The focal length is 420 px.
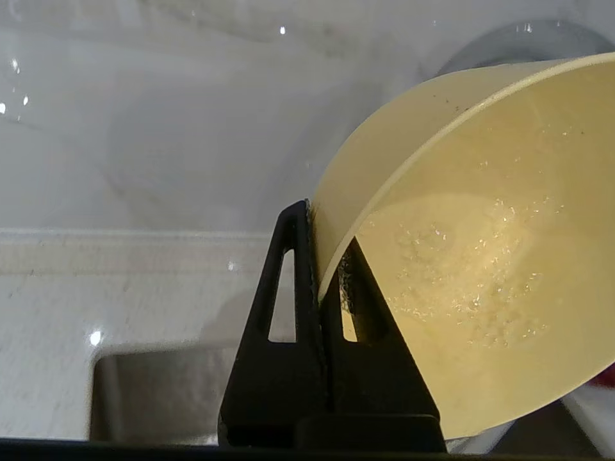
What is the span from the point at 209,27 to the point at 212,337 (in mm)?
280

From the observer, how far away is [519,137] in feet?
0.47

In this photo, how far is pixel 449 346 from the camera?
16.2 cm

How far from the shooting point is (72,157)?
37.8 centimetres

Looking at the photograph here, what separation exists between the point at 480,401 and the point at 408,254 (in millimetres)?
56

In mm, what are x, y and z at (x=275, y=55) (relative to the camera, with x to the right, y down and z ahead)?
(-29, -159, 377)

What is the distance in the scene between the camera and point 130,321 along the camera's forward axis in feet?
1.25

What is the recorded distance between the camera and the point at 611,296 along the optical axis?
0.15 m

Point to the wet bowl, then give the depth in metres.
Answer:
(497,257), 0.165 metres

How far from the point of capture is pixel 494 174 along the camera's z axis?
151mm

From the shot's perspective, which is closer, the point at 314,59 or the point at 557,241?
the point at 557,241

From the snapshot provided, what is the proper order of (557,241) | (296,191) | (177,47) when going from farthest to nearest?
(296,191), (177,47), (557,241)

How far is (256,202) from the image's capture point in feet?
1.54

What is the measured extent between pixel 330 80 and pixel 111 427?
384 millimetres

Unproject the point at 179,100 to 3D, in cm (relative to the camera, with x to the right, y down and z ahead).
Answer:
(-11.6, -11.9, 37.1)

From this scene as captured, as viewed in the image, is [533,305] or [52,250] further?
[52,250]

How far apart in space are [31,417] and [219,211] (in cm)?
26.0

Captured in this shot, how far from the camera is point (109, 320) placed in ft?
1.24
